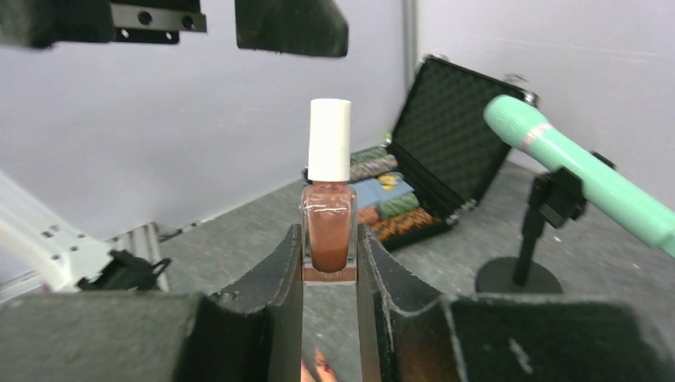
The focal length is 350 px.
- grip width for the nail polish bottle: 1.9 centimetres
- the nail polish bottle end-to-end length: 6.6 centimetres
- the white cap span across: 1.5 centimetres
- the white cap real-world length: 3.0 centimetres
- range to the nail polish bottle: 12.4 centimetres
